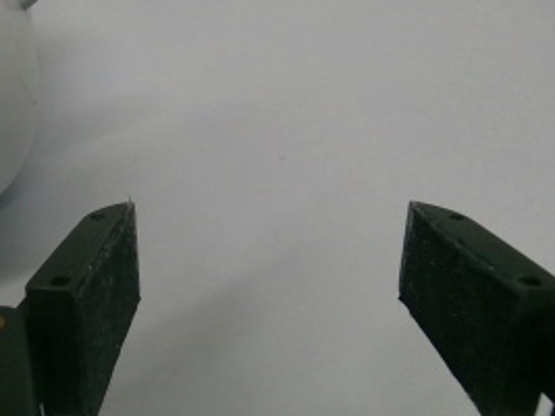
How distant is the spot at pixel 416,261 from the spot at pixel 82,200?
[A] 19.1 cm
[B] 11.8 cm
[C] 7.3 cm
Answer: B
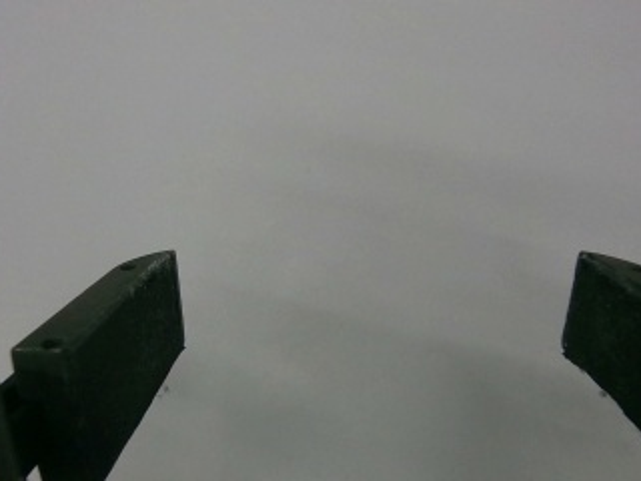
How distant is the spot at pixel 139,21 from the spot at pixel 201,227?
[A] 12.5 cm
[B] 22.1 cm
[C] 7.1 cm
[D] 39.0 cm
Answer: A
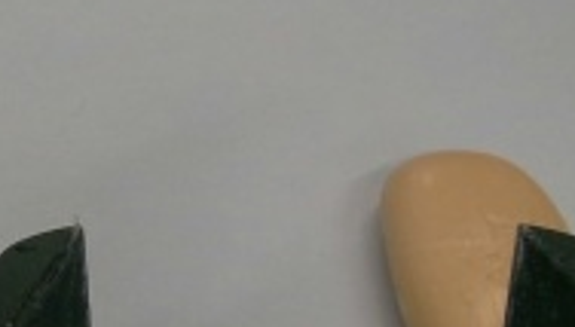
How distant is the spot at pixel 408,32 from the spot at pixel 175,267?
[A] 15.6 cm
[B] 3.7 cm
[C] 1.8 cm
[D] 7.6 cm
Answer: A
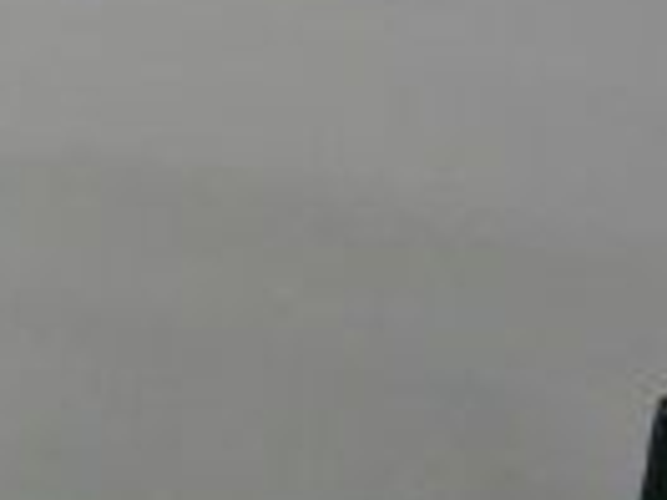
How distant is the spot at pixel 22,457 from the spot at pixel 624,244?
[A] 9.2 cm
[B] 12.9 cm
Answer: A
